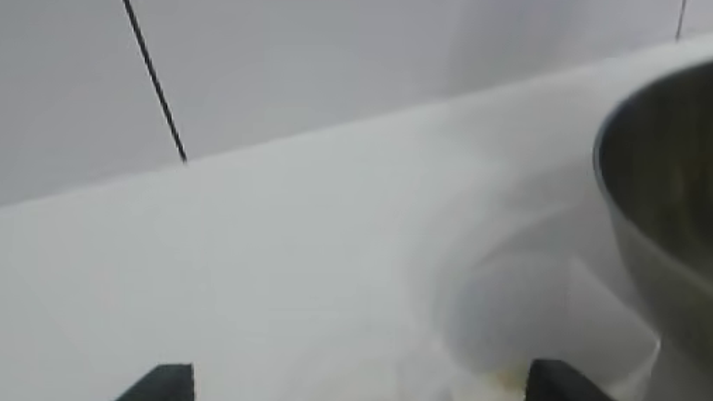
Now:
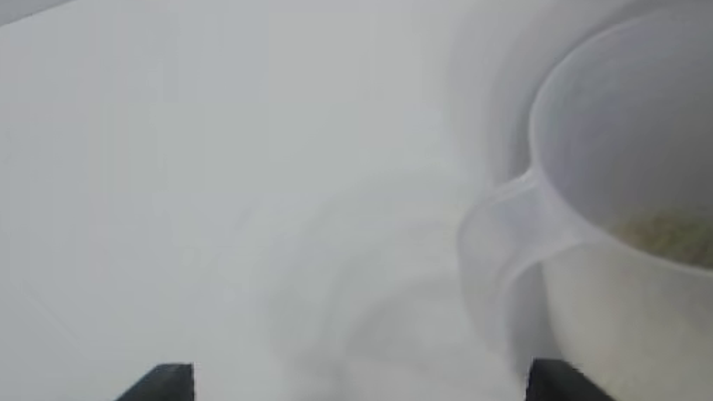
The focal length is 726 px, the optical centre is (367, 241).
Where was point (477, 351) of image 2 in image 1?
out of view
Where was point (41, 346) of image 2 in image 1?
out of view
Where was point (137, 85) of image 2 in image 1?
[181, 241]
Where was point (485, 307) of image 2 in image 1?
out of view
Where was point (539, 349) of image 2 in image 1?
out of view
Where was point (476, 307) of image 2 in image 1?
out of view
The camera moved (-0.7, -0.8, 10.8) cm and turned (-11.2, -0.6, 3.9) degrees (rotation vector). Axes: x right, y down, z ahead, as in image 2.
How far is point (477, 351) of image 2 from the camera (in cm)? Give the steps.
In image 1: out of view, so can't triangulate
Estimated depth ≈ 20.8 cm
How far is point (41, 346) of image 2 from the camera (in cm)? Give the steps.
In image 1: out of view, so can't triangulate
Estimated depth ≈ 25.0 cm
